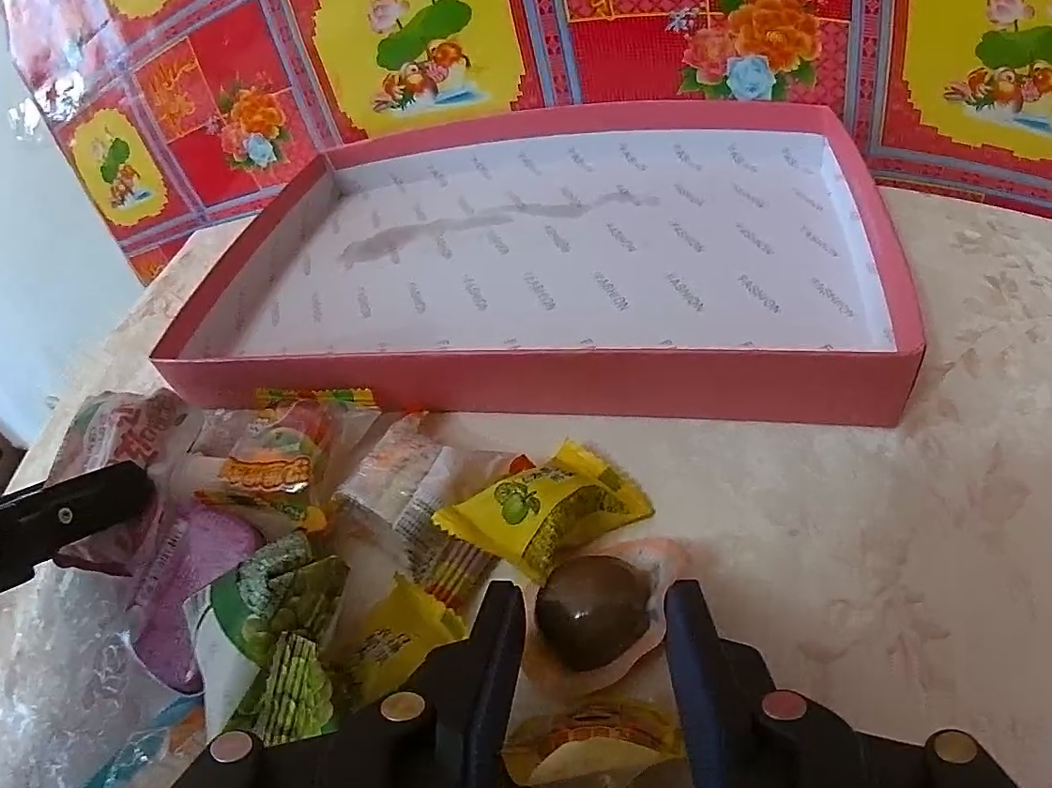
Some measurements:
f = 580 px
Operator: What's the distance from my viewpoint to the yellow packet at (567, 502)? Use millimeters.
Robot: 137
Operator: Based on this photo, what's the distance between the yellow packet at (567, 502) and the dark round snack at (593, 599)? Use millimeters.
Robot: 27
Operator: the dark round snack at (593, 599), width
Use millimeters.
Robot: 26
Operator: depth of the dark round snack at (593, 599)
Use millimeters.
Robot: 119
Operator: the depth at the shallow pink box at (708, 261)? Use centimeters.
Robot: 20.9
